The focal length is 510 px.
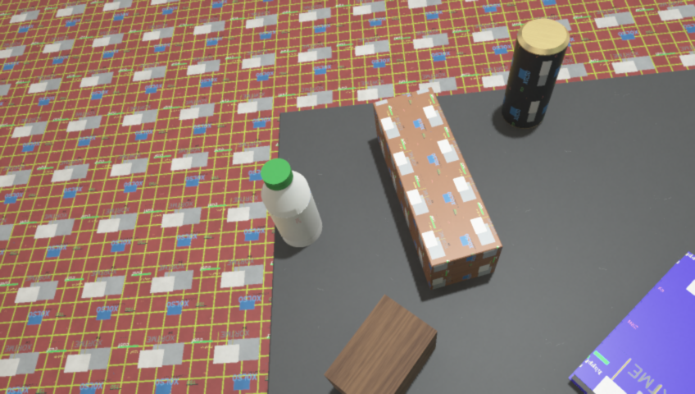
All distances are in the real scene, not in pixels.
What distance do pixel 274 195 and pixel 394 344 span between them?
0.18 metres

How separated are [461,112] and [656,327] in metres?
0.33

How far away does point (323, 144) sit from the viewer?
67.1cm

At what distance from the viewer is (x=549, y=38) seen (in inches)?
21.08

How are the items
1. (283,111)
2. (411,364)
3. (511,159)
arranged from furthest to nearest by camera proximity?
(283,111) > (511,159) > (411,364)

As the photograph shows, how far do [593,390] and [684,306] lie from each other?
12.6 centimetres

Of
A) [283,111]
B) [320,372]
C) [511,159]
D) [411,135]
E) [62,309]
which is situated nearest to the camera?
[320,372]

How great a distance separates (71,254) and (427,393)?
117.4 centimetres

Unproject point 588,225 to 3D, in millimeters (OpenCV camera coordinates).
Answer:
(268, 32, 570)

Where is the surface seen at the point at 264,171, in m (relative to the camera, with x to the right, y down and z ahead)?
(-0.082, -0.025, 0.505)

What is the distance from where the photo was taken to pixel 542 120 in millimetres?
638

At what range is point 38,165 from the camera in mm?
1521

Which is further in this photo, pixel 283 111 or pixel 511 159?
pixel 283 111

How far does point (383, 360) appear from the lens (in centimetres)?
46.1

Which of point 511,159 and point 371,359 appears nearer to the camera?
point 371,359

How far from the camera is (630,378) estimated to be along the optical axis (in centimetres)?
46.9

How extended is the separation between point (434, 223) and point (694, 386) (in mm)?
271

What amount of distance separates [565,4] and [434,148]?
128.5 cm

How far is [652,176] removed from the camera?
0.59 metres

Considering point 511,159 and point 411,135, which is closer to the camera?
point 411,135

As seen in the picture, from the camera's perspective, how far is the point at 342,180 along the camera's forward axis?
2.098ft

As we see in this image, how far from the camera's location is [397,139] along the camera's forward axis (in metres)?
0.58

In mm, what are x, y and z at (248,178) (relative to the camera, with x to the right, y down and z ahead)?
(-271, -51, 1403)
